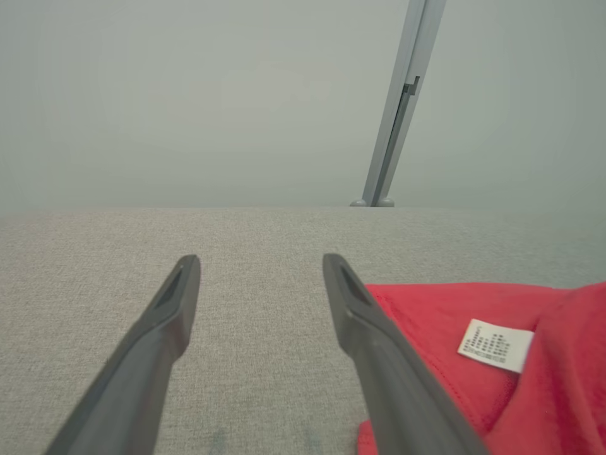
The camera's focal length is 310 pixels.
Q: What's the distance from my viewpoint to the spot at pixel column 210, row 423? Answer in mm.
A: about 159 millimeters
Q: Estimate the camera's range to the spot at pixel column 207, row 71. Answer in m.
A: about 0.552 meters
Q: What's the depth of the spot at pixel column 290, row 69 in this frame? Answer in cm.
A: about 58.0 centimeters
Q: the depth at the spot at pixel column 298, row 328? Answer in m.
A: about 0.222 meters
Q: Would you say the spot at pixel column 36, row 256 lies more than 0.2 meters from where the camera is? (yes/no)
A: yes
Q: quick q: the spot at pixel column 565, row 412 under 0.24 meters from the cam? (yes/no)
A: yes
